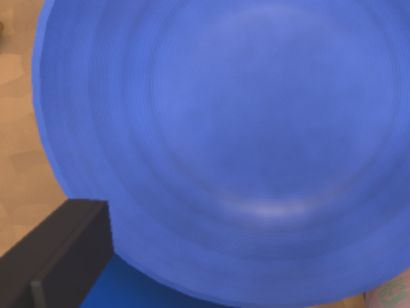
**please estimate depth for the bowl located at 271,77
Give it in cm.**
around 19.7 cm

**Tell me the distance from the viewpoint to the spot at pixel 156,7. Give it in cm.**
around 18.9 cm

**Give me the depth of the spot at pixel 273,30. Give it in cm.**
around 19.0 cm

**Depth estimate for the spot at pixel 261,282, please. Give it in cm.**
around 21.0 cm

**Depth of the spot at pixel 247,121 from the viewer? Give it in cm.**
around 20.6 cm

